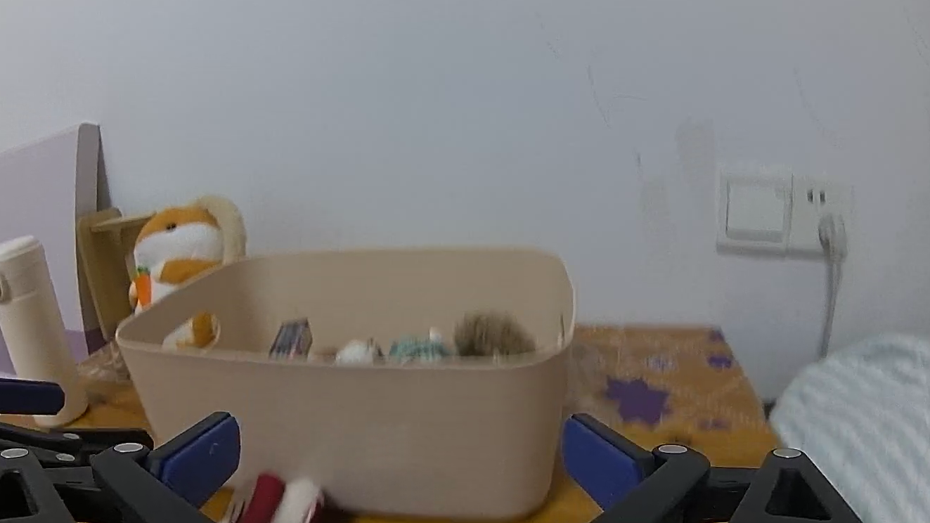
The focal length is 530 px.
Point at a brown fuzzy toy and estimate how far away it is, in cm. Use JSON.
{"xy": [491, 335], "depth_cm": 27.4}
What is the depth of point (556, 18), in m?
0.45
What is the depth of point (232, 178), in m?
0.61
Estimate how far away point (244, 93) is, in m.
0.57
